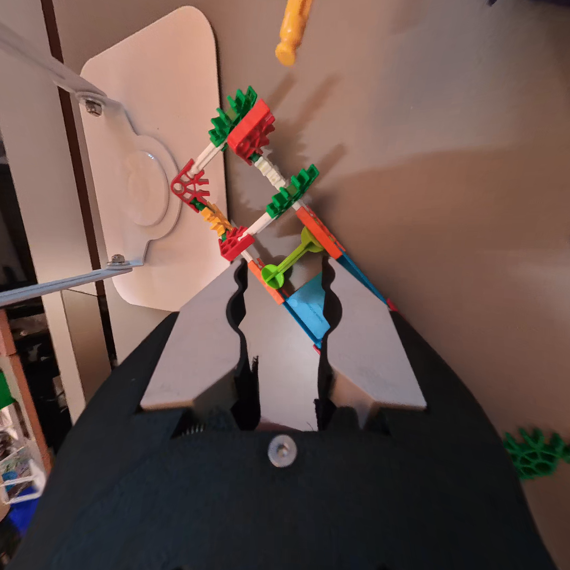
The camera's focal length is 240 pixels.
Compute the depth of the spot at pixel (x=150, y=398) in camera coordinates.
A. 0.225 meters
B. 0.063 meters
C. 0.119 meters

B. 0.063 meters

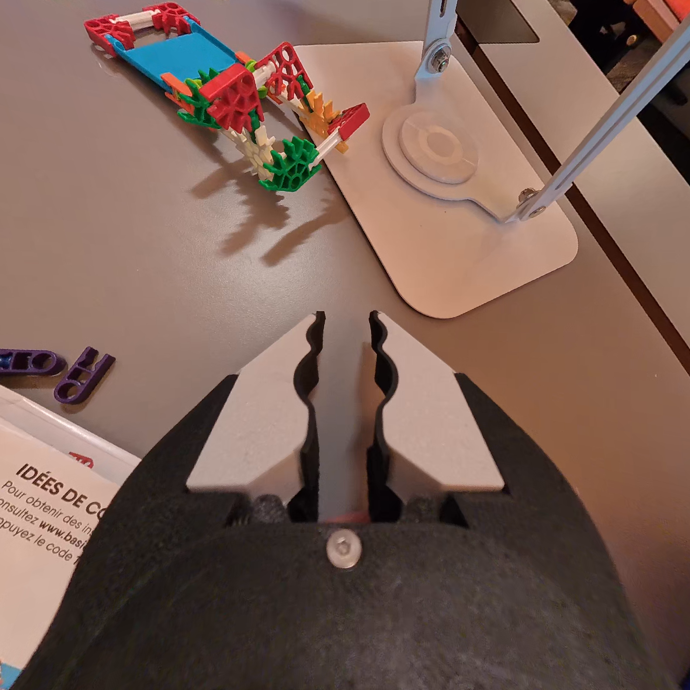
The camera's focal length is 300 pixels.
Compute the depth of the spot at pixel (x=80, y=210) in camera coordinates.
A. 0.241 meters
B. 0.148 meters
C. 0.640 meters
D. 0.393 meters

B. 0.148 meters

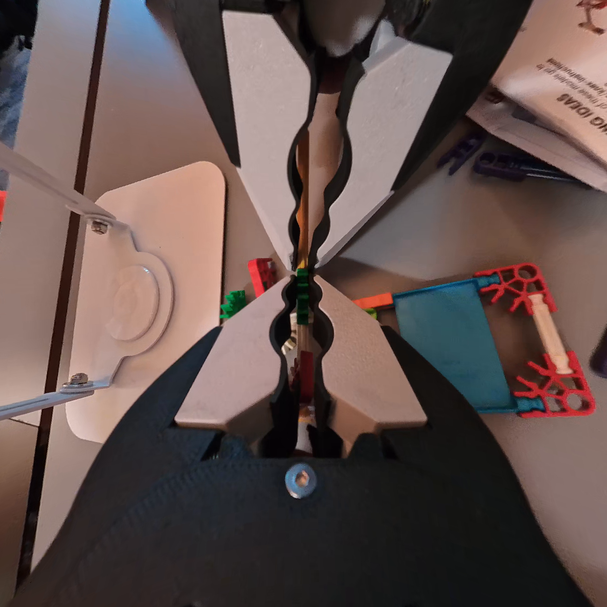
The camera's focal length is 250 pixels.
Compute the depth of the spot at pixel (x=392, y=311) in camera coordinates.
A. 0.045 meters
B. 0.141 meters
C. 0.080 meters

B. 0.141 meters

